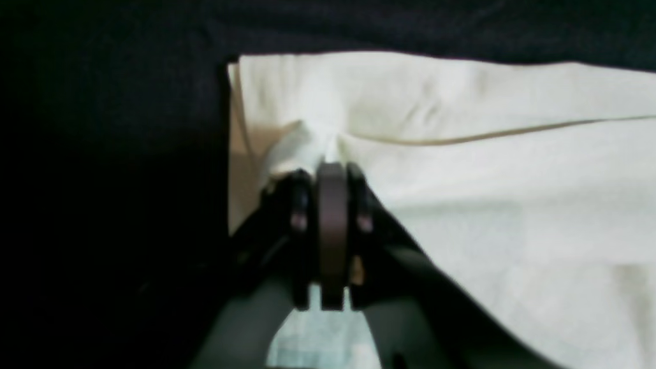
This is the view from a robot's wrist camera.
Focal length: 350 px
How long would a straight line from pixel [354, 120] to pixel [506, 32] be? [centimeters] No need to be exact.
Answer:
Close to 6 cm.
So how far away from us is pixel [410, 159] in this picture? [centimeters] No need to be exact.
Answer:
13 cm.
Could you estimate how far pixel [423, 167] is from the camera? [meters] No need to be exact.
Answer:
0.13 m, roughly.
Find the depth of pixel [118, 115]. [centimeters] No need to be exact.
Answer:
Around 14 cm.
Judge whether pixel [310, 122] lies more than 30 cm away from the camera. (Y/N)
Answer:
N.
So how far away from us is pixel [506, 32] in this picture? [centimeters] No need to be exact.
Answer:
Looks like 13 cm.
